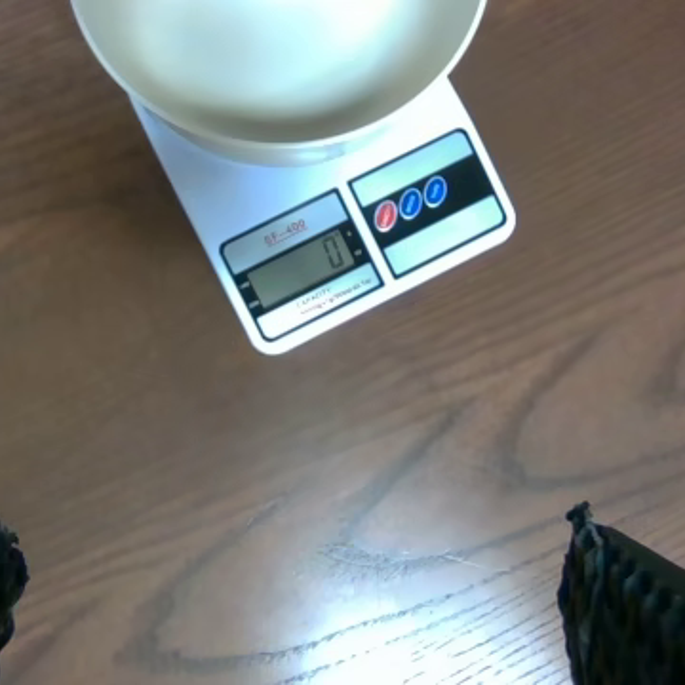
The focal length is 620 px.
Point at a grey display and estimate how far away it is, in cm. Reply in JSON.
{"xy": [320, 259], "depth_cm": 31.2}
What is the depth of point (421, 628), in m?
0.31
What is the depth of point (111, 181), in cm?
33.3
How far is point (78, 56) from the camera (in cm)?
33.9
